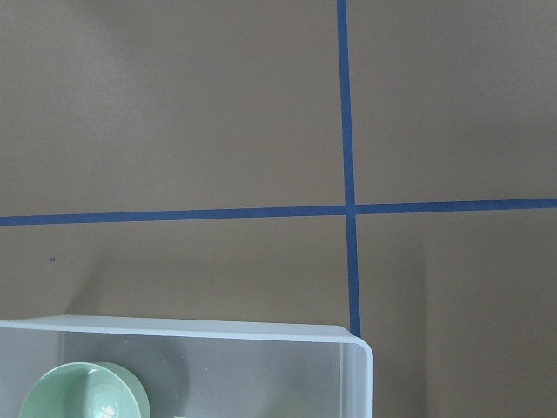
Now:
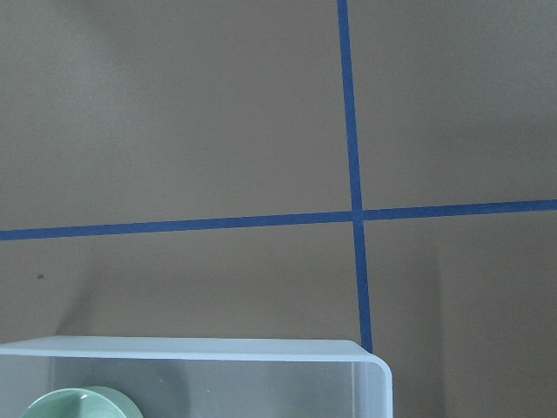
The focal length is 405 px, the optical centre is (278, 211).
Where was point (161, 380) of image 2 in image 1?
[163, 359]
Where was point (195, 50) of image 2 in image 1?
[201, 49]
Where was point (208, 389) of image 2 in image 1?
[206, 368]
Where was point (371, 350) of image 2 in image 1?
[358, 335]
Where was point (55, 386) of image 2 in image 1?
[64, 361]
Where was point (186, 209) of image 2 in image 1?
[189, 200]
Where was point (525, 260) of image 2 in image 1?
[506, 255]
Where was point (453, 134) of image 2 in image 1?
[443, 135]
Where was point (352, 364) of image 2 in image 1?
[341, 346]
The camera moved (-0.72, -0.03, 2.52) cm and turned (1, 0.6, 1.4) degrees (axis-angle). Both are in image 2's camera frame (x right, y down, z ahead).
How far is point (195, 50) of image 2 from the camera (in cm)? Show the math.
In image 1: (201, 49)
Lens distortion: small
Corrected for the turn = (201, 49) rotated by (-1, -0.6, -1.4) degrees = (193, 59)
Shift in y = 59 − 50 = 9 px, too small to triangulate
Depth by eye ≈ 42.4 cm
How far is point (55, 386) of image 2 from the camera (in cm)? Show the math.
In image 1: (64, 361)
Lens distortion: small
Corrected for the turn = (64, 361) rotated by (-1, -0.6, -1.4) degrees = (61, 375)
Shift in y = 375 − 386 = -11 px
Pixels from centre = 375 − 211 = 164 px
Depth = (focal length × move down − pixels from centre × move ahead) / shift = (405 × (-0.03) − 164 × 2.52) / (-11) = (-12.15 − 413.28) / (-11) = -425.43 / (-11) = 38.7 cm
